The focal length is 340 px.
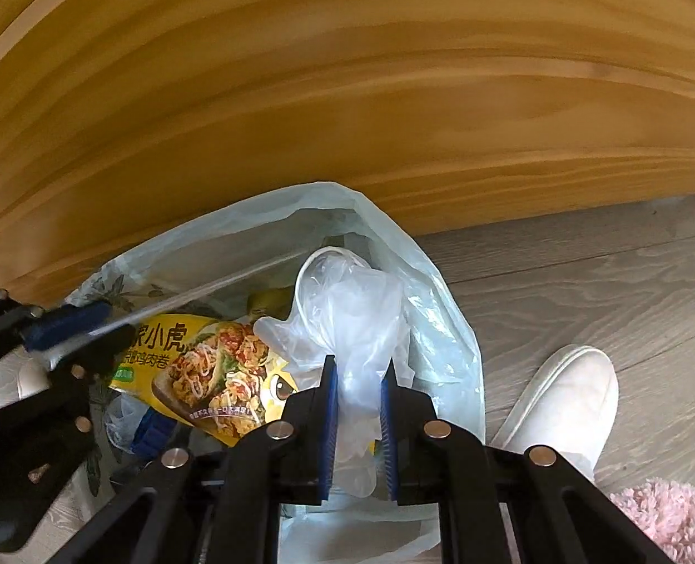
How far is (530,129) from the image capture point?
15.9 cm

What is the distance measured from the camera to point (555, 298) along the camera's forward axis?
33.3 cm

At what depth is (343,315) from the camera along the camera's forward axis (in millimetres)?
124

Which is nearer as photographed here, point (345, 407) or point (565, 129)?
point (345, 407)

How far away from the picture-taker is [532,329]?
329 mm

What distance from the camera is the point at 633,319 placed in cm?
31.9

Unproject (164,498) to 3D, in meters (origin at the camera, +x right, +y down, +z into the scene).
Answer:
(-0.037, 0.044, 0.052)

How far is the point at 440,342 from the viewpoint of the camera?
0.477 ft

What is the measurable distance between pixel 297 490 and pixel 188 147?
5.71 inches

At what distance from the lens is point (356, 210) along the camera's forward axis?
0.529ft

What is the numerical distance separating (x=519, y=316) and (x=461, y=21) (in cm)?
31.2

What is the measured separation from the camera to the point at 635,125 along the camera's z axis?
14.5 centimetres

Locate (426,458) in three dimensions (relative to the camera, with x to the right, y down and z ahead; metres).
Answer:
(0.018, 0.042, 0.072)

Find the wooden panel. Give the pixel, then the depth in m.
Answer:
(362,76), 0.116 m

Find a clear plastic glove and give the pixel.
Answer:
[356,309]

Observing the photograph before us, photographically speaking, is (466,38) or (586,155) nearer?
(466,38)

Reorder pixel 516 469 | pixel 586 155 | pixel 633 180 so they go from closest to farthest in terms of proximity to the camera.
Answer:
pixel 516 469
pixel 586 155
pixel 633 180

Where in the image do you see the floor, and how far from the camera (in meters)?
(612, 276), 0.333 meters

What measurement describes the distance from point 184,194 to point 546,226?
0.37 metres

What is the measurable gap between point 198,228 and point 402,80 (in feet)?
0.43
